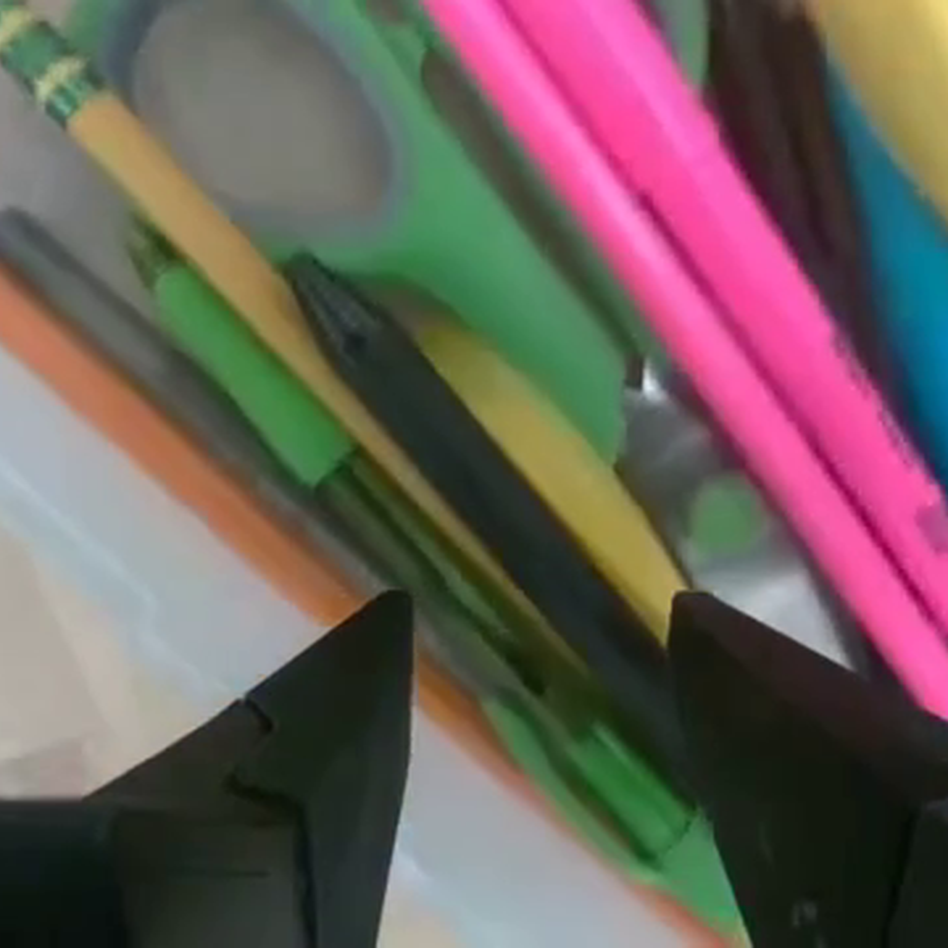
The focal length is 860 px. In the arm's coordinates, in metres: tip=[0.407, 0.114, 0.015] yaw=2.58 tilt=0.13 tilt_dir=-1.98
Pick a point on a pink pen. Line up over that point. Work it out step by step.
Pink pen: pixel (786, 464)
Where the gripper would land: (544, 616)
Offset right in the image: about 0.030 m
Offset up in the image: about 0.020 m
Image right, in the arm's axes = (cos(yaw), sin(yaw)) = (cos(2.58), sin(2.58)) = (-0.846, 0.533)
Image up, in the arm's axes = (-sin(yaw), cos(yaw)) = (-0.533, -0.846)
Move = offset right * image right + offset up * image up = 0.030 * (-0.846, 0.533) + 0.020 * (-0.533, -0.846) = (-0.036, -0.001) m
Target = tip + move = (0.407, 0.114) + (-0.036, -0.001) = (0.371, 0.113) m
Length of the move = sqrt((-0.036)^2 + (-0.001)^2) = 0.036 m
Lined up before moving (within 0.02 m)? 0.036 >= 0.02, so no
